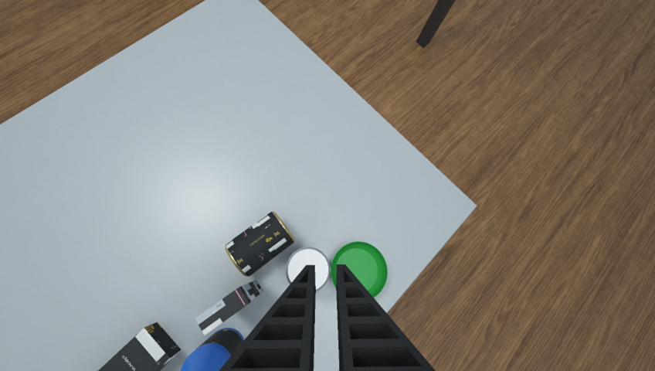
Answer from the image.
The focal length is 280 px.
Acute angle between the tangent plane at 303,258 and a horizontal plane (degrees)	0 degrees
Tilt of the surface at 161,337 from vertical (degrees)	0 degrees
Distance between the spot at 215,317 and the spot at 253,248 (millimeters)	143 millimeters
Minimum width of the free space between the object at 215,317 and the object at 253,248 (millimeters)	11 millimeters
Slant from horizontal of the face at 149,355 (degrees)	0 degrees
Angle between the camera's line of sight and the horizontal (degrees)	74 degrees
